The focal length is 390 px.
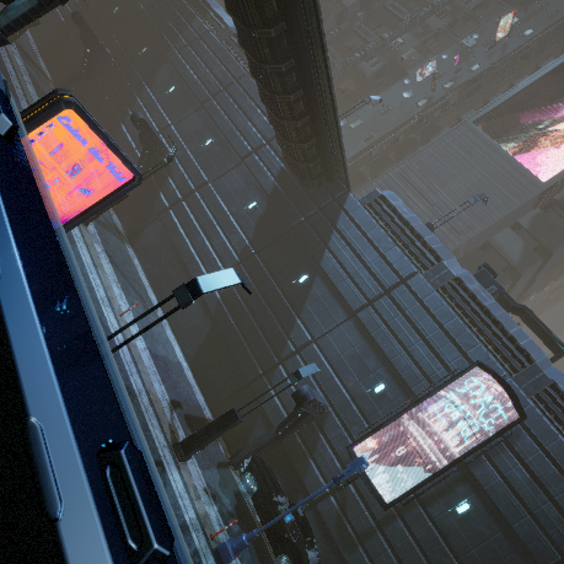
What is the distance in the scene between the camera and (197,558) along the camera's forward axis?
1050cm

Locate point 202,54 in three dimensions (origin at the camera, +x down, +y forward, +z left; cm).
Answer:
(-1570, 2925, 546)

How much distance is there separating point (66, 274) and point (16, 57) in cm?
3306

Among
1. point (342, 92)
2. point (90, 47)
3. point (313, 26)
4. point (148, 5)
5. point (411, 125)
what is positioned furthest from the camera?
point (342, 92)

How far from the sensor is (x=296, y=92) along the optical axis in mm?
16473

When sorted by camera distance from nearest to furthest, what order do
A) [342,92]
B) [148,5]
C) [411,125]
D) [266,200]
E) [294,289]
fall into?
1. [294,289]
2. [266,200]
3. [148,5]
4. [411,125]
5. [342,92]

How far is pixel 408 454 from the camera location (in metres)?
15.5

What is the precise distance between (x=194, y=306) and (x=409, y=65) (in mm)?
34984

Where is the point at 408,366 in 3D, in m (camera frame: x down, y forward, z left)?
(3.76, 16.71, -5.58)

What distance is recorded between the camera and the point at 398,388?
1663 cm

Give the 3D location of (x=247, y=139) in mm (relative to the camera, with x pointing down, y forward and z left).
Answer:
(-8511, 24815, 1998)

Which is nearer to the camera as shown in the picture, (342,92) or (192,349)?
(192,349)

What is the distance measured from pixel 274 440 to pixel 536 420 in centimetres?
1061

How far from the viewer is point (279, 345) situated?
18745 mm

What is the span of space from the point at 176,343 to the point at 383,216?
12577 mm

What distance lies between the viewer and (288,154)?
67.8 feet

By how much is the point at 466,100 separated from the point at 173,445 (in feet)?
140

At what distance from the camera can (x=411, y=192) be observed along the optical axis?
3306 cm

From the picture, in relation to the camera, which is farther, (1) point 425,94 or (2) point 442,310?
(1) point 425,94

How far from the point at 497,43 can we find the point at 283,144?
31648 millimetres

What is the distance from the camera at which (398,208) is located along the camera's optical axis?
68.2 ft

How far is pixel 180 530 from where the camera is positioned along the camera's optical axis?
10652mm

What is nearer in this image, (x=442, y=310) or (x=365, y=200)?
(x=442, y=310)
